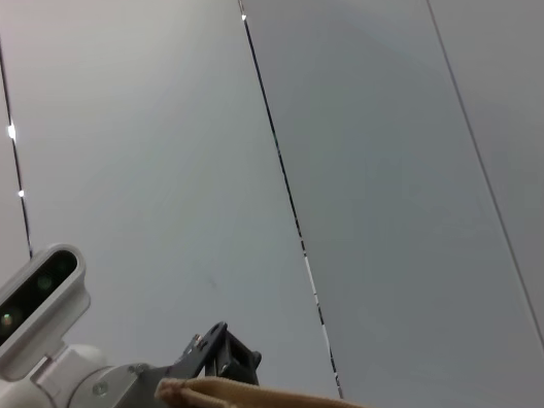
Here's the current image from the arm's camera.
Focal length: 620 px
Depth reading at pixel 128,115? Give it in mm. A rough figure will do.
About 966 mm.
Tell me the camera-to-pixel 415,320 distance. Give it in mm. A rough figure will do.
About 798 mm.
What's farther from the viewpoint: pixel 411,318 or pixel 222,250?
Pixel 222,250.
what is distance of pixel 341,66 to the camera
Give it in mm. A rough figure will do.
About 871 mm.
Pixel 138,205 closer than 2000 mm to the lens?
Yes.
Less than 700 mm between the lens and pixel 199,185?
No.
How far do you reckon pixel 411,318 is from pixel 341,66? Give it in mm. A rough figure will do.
About 357 mm.
